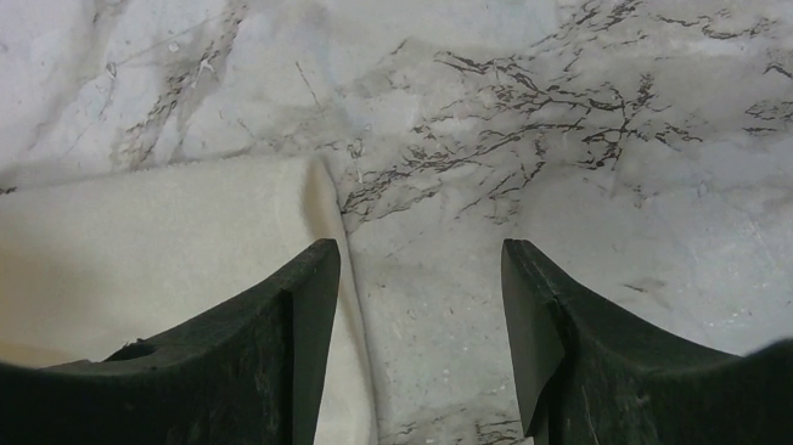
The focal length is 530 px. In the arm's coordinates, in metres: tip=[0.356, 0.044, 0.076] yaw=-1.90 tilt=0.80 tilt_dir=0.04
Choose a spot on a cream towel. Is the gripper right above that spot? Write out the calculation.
Cream towel: at (91, 260)
Spot straight below the gripper: (480, 209)
Error right in the image ≈ -0.205 m
Error up in the image ≈ -0.038 m
Image right, in the arm's axes = (cos(yaw), sin(yaw)) = (cos(-1.90), sin(-1.90)) = (-0.323, -0.946)
Image up, in the arm's axes = (-sin(yaw), cos(yaw)) = (0.946, -0.323)
Move = error right × image right + error up × image up = -0.205 × (-0.323, -0.946) + (-0.038) × (0.946, -0.323) = (0.030, 0.206) m
New position = tip + move = (0.356, 0.044) + (0.030, 0.206) = (0.386, 0.250) m
Length of the move = √(0.030² + 0.206²) = 0.208 m
Lined up (within 0.02 m)? 0.208 ≥ 0.02, so no
